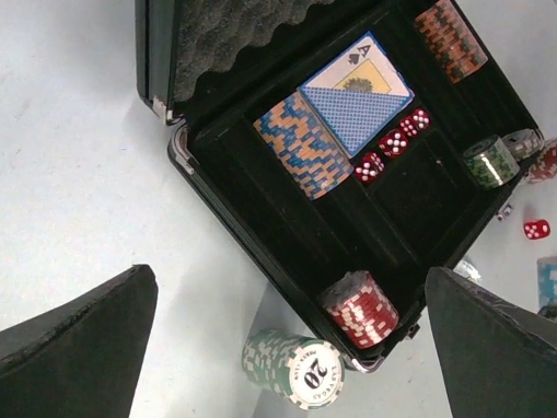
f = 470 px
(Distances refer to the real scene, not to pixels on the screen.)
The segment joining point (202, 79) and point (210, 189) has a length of 6.8cm.
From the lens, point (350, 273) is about 32.6cm away.
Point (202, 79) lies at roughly 29.3cm from the camera.
